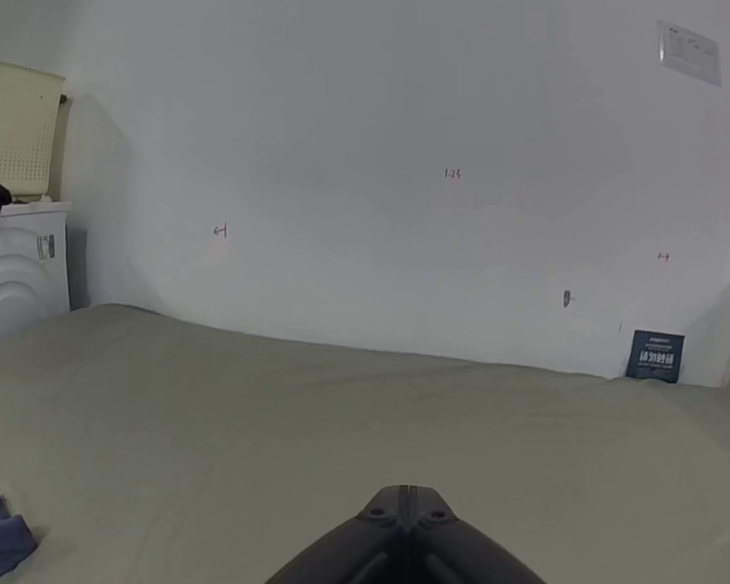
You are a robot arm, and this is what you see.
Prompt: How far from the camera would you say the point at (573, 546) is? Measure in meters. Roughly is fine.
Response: 0.32 meters

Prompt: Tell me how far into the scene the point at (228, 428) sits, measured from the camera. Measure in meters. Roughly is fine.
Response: 0.55 meters

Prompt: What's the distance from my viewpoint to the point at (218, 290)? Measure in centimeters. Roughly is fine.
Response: 115 centimeters

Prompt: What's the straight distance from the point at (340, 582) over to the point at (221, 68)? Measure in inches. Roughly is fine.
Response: 51 inches

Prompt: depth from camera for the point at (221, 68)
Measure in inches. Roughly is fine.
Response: 41 inches

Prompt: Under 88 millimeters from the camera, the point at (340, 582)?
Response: yes

